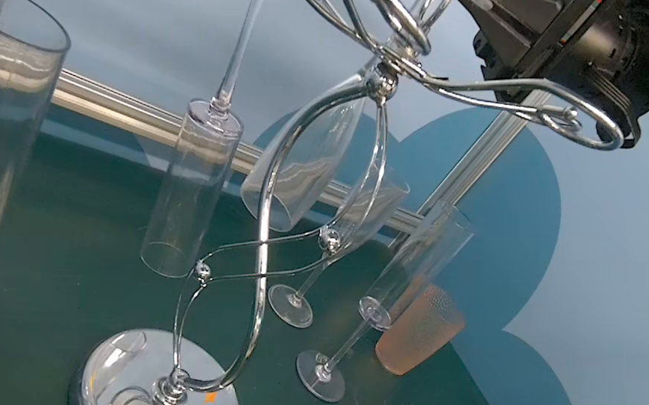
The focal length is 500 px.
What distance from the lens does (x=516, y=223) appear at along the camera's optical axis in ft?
2.978

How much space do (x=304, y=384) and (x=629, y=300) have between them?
53.2cm

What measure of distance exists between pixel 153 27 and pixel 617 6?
0.465 meters

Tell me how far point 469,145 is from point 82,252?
73.2cm

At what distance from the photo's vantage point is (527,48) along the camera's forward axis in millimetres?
362

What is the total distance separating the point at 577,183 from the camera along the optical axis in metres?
0.849

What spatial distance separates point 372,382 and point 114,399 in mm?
349

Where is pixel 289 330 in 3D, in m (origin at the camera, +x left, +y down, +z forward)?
(0.042, 0.151, 0.597)

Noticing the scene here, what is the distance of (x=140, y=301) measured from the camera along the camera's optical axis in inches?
19.14

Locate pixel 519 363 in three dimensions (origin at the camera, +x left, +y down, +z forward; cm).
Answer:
(-34.1, 26.6, 83.5)

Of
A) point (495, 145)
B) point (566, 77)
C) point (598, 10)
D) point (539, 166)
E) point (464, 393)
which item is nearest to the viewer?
point (598, 10)

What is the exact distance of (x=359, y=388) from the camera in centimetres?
59.8

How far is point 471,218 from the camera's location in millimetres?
976

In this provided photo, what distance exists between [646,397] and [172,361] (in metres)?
0.679

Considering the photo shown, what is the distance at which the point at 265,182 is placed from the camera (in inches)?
13.64

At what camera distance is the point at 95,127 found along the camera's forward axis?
0.617 metres

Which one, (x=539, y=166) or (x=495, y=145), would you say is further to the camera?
(x=495, y=145)

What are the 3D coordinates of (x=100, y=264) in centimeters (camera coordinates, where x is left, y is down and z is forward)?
(22.1, 6.1, 49.3)

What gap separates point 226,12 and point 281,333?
1.180ft

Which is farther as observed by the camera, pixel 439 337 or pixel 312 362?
pixel 439 337

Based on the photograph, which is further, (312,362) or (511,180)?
(511,180)

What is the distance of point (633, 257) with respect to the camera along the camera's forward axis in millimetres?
759

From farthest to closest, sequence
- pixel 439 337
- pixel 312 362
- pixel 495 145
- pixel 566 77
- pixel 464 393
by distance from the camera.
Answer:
1. pixel 495 145
2. pixel 464 393
3. pixel 439 337
4. pixel 312 362
5. pixel 566 77
